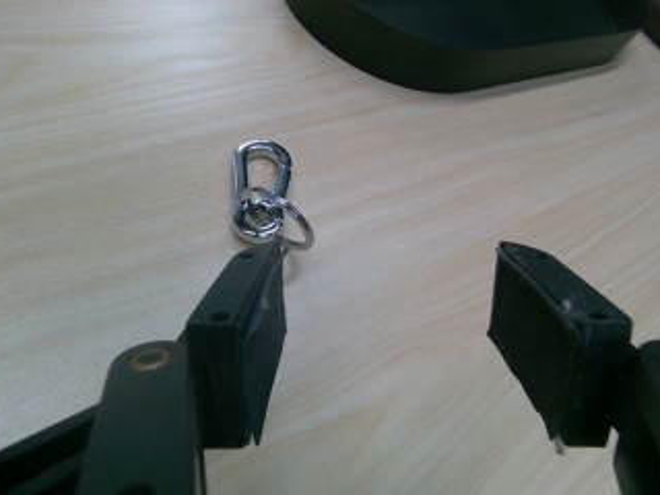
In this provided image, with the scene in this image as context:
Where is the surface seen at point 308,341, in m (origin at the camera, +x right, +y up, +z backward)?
(-0.007, -0.032, -0.154)

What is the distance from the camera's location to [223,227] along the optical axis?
16.6 cm

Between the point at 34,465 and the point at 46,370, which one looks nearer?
the point at 34,465

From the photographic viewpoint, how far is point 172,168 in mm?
173

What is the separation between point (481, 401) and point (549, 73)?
0.743ft

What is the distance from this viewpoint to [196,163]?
0.18 m

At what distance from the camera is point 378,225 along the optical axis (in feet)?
0.61

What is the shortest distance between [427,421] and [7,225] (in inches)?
5.96

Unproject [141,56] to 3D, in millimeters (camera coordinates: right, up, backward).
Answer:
(-82, 83, -197)

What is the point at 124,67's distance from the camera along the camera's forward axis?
0.628ft

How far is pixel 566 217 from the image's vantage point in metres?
0.22

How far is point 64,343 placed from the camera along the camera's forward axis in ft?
0.44

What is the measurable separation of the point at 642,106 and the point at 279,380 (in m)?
0.32

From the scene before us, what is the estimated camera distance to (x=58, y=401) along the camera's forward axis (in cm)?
12.6

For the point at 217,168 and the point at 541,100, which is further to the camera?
the point at 541,100

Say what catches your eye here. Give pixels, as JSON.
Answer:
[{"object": "key ring", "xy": [265, 194]}]

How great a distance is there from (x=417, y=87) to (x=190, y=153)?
127 mm

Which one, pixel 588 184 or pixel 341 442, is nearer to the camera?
pixel 341 442
